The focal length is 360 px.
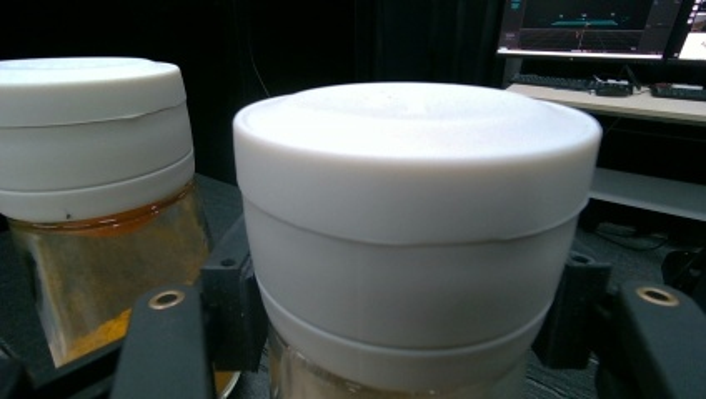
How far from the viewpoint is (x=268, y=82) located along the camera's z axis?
1.415 m

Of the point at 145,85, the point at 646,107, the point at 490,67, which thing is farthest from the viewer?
the point at 490,67

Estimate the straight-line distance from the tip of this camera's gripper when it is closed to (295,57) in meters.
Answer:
1.426

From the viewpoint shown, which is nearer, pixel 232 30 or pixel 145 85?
pixel 145 85

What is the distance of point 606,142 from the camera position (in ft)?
5.309

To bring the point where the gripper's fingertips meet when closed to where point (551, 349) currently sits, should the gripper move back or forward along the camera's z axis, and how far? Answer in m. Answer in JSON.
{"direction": "back", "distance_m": 0.036}

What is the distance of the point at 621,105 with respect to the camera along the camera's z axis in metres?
1.200

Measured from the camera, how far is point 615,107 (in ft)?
3.930

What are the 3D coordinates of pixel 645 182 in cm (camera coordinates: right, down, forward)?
(128.3, -7.5, 157.3)

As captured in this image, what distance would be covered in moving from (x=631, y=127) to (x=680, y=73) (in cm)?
24.9

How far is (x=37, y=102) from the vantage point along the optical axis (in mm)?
80

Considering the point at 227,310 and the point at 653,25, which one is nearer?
the point at 227,310

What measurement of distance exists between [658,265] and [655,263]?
0.011 metres

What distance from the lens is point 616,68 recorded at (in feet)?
4.782

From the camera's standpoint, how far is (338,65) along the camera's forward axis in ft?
4.772

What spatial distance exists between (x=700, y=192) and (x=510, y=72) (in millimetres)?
923

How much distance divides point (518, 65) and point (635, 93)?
49.6cm

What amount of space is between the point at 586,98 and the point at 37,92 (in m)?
1.536

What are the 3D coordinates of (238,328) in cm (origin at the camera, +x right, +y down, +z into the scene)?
(-2.3, 2.6, 7.3)

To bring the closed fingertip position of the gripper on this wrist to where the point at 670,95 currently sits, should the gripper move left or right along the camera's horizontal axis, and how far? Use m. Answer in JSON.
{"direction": "right", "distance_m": 1.121}

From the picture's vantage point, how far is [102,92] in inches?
3.38

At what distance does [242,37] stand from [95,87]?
55.79 inches

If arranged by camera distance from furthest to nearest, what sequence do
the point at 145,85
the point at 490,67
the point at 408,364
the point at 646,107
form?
the point at 490,67
the point at 646,107
the point at 145,85
the point at 408,364

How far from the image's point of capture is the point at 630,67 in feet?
4.675

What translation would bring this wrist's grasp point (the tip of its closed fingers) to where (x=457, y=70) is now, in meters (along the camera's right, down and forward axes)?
(0.494, -0.625, 1.622)

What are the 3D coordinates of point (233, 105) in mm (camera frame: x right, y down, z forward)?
(-474, -376, 1447)

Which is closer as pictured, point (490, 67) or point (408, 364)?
point (408, 364)
